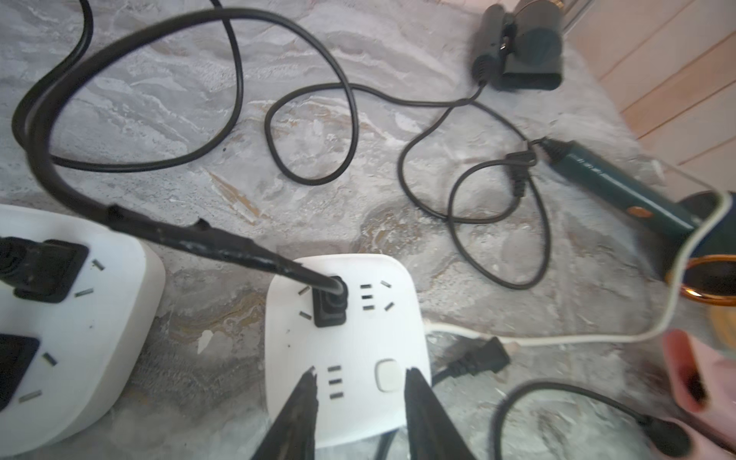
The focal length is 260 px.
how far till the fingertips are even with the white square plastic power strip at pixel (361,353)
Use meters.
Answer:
0.042
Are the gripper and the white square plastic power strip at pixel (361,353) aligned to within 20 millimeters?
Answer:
No
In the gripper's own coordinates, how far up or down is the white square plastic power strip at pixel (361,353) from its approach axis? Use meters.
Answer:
down 0.037
